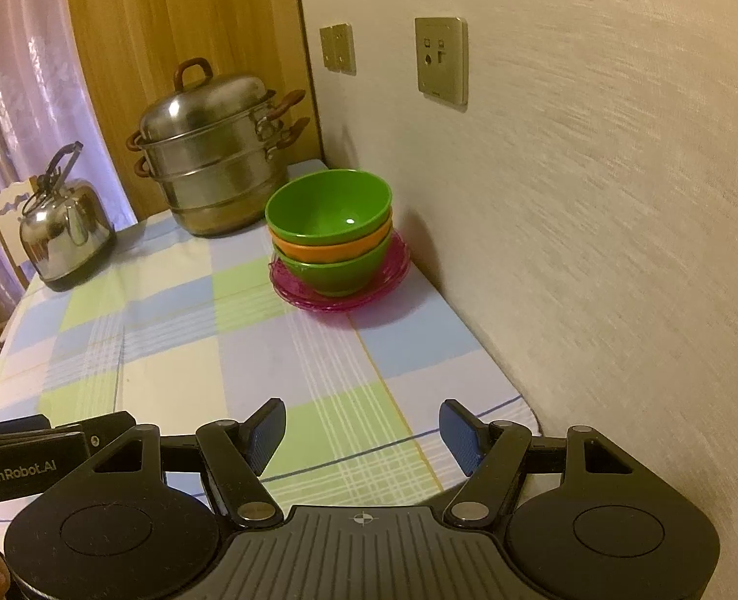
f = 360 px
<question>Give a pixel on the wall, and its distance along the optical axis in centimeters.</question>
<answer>(583,225), 21.9 cm</answer>
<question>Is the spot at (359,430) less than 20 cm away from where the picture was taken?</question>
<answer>no</answer>
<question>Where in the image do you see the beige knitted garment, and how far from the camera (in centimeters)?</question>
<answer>not visible</answer>
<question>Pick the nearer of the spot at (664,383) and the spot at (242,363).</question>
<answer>spot at (664,383)</answer>
